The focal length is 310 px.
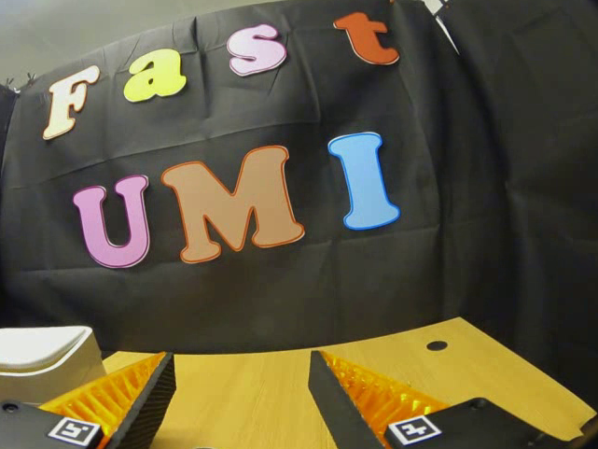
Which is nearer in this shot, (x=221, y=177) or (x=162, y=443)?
(x=162, y=443)

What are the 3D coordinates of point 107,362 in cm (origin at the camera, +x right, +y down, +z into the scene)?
(-57.6, 49.1, 72.8)

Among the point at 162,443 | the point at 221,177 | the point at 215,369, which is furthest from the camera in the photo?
the point at 221,177

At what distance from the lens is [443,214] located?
0.838 metres

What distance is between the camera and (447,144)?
841 mm

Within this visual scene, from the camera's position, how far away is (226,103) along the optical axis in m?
0.848

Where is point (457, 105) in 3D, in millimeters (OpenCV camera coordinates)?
(540, -440, 842)

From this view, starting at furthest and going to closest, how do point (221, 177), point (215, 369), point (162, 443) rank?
point (221, 177)
point (215, 369)
point (162, 443)

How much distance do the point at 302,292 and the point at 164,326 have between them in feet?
1.421

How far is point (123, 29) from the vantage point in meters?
1.218

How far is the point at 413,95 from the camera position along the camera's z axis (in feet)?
2.788

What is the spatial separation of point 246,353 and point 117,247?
0.535 metres

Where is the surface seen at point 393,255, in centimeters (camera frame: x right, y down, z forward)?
(26.9, 9.1, 83.5)

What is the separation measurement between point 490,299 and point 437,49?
965mm

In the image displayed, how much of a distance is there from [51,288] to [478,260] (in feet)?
4.593

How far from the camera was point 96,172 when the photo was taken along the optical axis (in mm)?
810

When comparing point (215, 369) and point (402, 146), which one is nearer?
point (215, 369)

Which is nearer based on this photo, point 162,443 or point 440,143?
point 162,443

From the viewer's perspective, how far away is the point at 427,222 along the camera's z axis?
83.7 cm

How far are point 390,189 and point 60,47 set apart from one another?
2.104 meters

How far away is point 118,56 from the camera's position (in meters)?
0.845

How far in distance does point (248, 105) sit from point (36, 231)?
0.863 m

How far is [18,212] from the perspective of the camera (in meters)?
0.764
